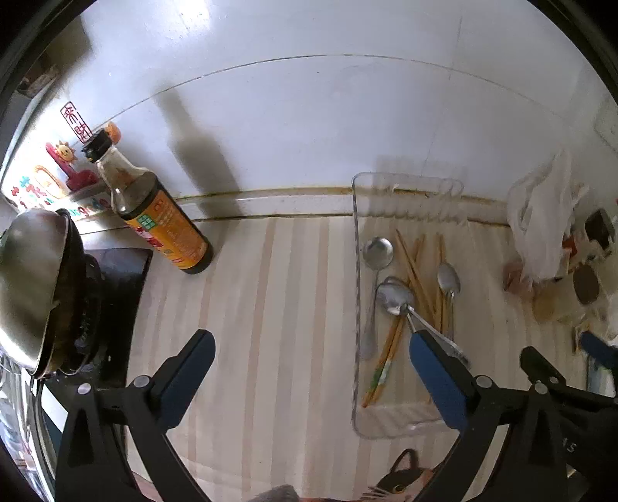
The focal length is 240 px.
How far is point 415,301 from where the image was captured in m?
0.269

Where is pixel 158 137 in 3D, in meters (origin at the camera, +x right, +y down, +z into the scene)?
(-0.189, -0.154, 0.220)

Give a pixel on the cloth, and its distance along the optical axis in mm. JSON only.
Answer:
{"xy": [251, 290], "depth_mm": 299}

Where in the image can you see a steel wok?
(27, 290)

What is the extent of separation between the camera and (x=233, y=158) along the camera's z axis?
263mm

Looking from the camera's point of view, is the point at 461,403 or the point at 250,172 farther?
the point at 250,172

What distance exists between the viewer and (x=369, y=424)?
21.4cm

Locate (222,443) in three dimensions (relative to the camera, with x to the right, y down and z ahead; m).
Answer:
(-0.109, 0.226, 0.213)

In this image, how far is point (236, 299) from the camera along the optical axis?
11.64 inches

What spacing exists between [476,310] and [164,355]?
0.431 metres

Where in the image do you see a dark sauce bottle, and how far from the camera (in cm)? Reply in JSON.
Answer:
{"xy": [154, 208], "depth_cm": 20.1}

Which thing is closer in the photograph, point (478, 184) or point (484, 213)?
point (478, 184)

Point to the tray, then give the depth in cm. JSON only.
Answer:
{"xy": [355, 293], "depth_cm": 28.4}

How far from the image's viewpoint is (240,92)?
7.06 inches

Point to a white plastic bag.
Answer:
(541, 220)

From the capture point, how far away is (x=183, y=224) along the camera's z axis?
0.252 m

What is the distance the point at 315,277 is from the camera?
0.978 ft

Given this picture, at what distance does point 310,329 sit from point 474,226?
0.294 meters

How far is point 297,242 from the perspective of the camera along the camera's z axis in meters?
0.322

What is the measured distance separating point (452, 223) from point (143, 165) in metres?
0.470

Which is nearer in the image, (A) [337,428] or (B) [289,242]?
(A) [337,428]

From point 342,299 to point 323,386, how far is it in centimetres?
10.7
